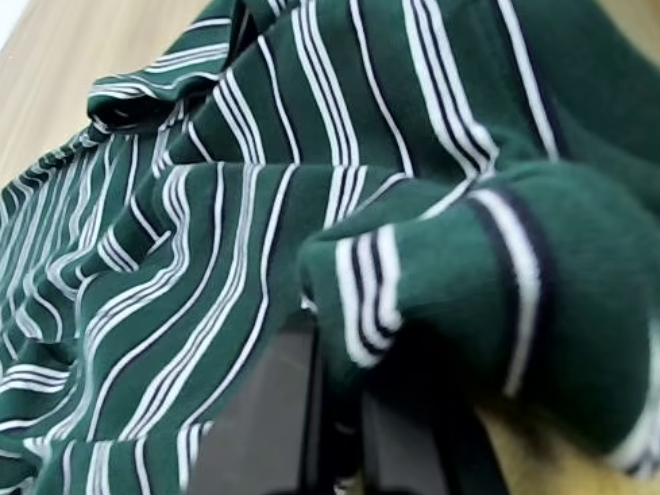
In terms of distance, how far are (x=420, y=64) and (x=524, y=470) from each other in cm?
9.7

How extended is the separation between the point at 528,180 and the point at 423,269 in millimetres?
27

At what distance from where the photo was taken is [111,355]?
0.445ft

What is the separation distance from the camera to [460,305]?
6.6cm

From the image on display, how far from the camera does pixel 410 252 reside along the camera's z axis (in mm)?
69

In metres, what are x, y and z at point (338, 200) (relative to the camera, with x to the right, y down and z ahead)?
(0.002, -0.013, 0.116)

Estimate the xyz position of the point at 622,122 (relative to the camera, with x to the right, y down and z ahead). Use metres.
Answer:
(0.058, -0.024, 0.088)

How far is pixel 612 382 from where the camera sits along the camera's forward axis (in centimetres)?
6.7

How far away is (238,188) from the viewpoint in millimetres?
139

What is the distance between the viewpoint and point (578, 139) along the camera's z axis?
9.0 cm

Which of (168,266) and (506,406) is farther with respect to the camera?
(168,266)

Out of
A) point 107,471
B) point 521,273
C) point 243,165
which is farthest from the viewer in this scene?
point 243,165

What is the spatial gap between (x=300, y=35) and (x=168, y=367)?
11.8 centimetres

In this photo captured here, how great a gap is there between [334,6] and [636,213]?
0.12 meters

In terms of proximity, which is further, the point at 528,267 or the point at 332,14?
the point at 332,14

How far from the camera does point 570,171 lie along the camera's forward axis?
0.247ft

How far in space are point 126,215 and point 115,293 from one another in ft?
0.12

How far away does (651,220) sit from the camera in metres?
0.07

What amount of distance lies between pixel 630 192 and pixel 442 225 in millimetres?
34

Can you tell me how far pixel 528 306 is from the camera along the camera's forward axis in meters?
0.07

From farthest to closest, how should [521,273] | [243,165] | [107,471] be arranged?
1. [243,165]
2. [107,471]
3. [521,273]

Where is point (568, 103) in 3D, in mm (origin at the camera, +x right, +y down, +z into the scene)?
(50, -30, 93)
